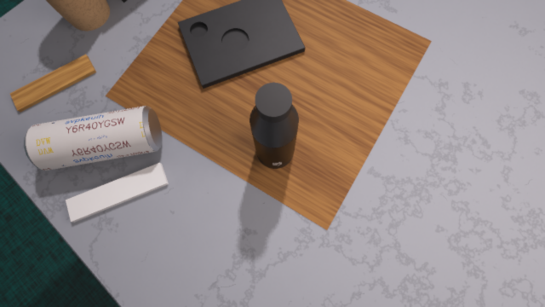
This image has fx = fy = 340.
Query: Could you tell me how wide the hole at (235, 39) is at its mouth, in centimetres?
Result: 4 cm
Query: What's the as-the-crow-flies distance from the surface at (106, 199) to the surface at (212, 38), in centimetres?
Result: 24 cm
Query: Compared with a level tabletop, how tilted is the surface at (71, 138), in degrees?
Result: 14 degrees
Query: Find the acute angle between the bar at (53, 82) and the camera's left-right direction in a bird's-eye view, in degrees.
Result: 32 degrees
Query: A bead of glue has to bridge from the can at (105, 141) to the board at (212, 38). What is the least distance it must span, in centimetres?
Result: 7 cm
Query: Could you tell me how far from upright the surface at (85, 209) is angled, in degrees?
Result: 89 degrees
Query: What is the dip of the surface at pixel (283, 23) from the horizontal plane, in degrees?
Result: 0 degrees
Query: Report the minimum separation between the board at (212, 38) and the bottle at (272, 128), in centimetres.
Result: 9 cm
